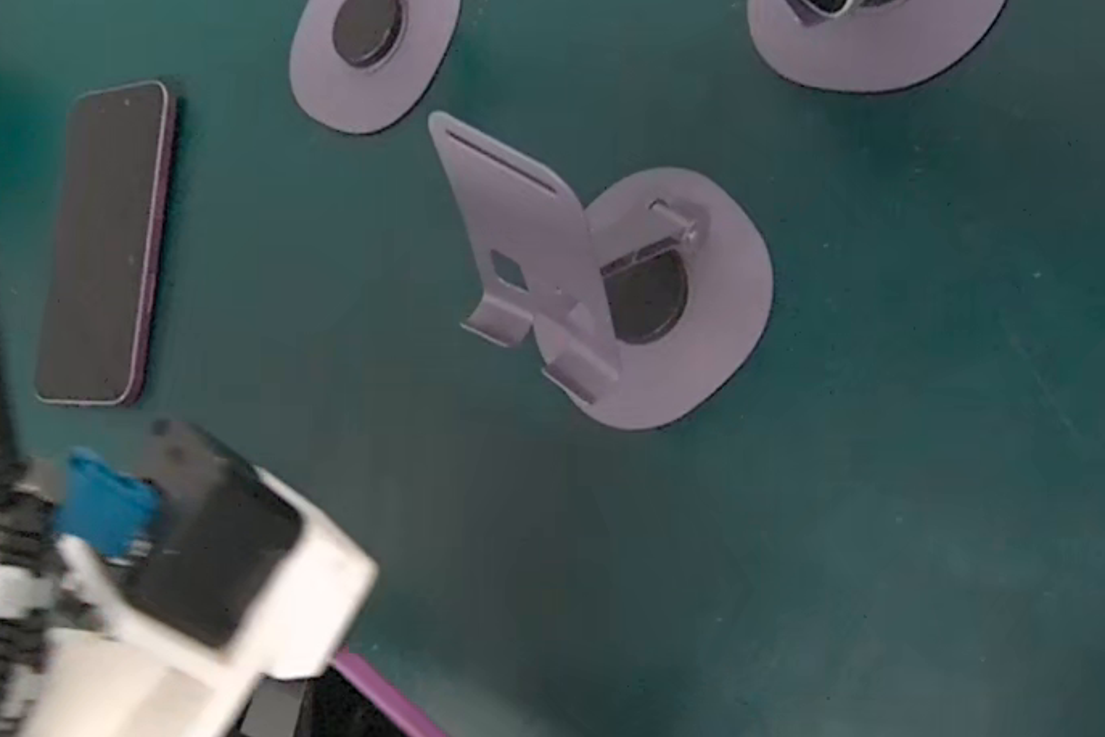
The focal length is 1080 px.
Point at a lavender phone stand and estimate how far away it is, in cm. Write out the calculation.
Position in the image: (636, 279)
Opposite edges: (473, 257), (765, 325)
Size in the image = √((765 − 473)² + (325 − 257)²) = 300 px
Physical size ≈ 10.3 cm
Depth = focal length × physical size / size in the image = 1080 × 10.3 / 300 = 37.1 cm
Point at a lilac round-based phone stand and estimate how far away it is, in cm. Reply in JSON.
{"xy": [861, 52], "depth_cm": 35.6}
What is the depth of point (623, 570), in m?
0.38
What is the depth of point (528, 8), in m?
0.43
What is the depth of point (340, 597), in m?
0.22
